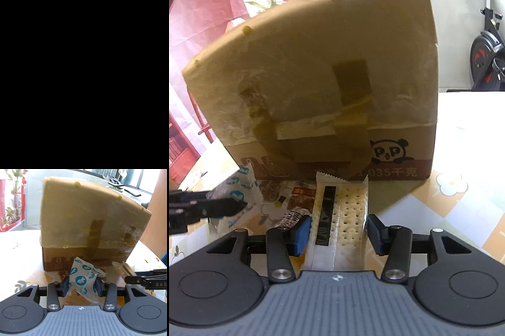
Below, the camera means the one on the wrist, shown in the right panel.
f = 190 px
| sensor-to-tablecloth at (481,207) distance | 17.1cm |
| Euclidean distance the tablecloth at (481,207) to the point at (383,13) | 21.4cm |
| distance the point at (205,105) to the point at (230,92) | 6.2cm |
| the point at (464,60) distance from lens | 116.2cm |
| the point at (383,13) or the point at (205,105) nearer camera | the point at (383,13) |
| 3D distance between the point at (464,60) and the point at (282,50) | 170.4cm |
